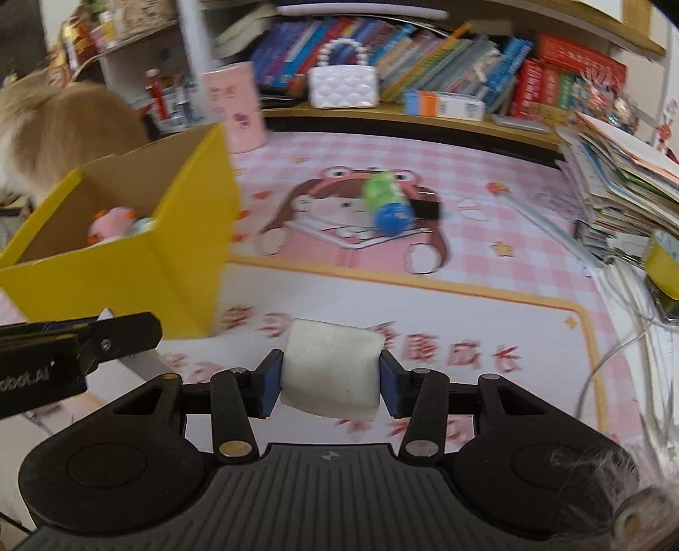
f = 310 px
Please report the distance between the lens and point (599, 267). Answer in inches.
Approx. 11.0 in

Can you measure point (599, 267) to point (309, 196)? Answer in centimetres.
Approx. 39.0 cm

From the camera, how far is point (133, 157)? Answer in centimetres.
Approx. 33.9 cm

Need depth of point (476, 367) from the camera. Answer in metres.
Approx. 0.228 m

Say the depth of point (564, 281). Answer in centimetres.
Approx. 27.8 cm

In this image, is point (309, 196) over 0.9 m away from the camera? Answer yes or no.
No

